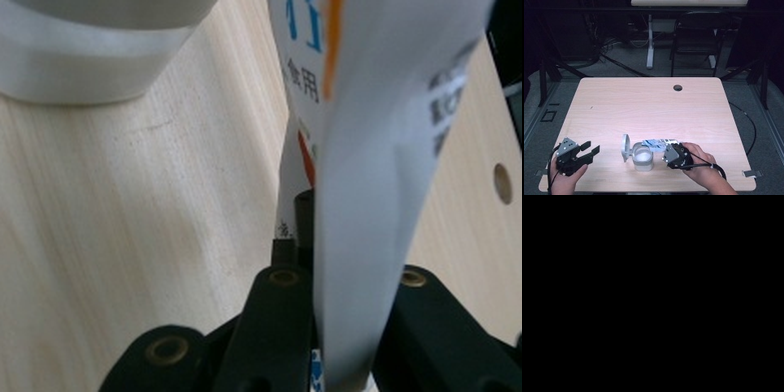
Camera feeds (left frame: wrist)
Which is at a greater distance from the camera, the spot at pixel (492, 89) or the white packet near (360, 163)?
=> spot at pixel (492, 89)
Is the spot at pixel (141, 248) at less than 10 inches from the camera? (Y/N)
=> Y
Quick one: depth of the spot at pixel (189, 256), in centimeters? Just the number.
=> 18.3
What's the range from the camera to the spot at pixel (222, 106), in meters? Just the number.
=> 0.209
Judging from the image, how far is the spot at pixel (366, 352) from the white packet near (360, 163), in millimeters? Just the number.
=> 39
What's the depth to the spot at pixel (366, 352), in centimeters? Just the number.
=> 6.7
